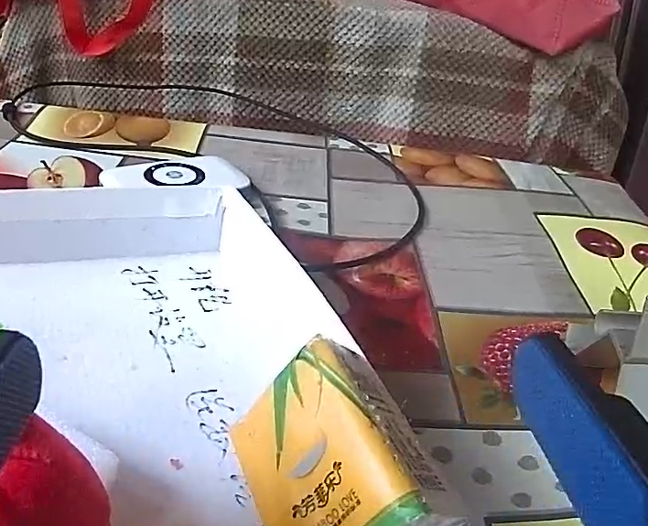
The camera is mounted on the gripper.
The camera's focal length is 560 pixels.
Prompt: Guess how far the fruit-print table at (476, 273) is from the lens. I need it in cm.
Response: about 31.6 centimetres

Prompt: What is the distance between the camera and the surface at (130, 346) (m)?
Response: about 0.216 metres

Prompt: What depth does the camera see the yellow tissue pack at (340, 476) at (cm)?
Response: about 13.7 centimetres

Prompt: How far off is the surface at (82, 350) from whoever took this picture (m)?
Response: about 0.207 metres

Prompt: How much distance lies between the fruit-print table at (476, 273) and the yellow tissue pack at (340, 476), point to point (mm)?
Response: about 202 millimetres

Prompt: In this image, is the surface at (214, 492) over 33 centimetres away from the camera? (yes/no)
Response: no

